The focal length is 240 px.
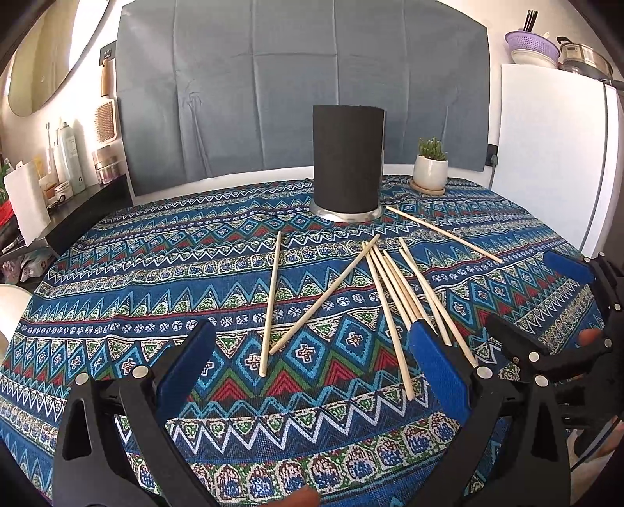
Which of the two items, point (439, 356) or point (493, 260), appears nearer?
point (439, 356)

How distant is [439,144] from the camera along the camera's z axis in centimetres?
42.5

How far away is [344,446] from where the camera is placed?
0.10 metres

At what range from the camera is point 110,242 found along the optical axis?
30.7 centimetres

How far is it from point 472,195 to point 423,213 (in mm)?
253

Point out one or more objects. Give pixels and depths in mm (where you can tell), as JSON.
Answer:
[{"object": "small potted succulent", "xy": [430, 168], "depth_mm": 432}, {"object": "white fridge", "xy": [546, 156]}, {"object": "black cylindrical holder", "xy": [347, 164], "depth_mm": 300}, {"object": "blue patterned tablecloth", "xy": [156, 273], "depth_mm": 239}]

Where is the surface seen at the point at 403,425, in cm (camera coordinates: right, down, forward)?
(5.6, 10.4, 11.1)

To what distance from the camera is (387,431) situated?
109 mm

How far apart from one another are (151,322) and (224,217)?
0.715 ft

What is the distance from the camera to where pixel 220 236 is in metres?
0.31

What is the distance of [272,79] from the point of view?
460 mm

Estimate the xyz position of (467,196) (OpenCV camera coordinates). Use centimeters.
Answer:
(36.1, -13.3, 46.0)

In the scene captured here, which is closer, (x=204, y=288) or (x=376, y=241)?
(x=204, y=288)

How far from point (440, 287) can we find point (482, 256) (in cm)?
11.2

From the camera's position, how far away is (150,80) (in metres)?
0.38

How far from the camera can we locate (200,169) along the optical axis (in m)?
0.55

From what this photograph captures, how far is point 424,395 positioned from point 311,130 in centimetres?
59.3

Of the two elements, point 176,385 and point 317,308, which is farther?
point 317,308
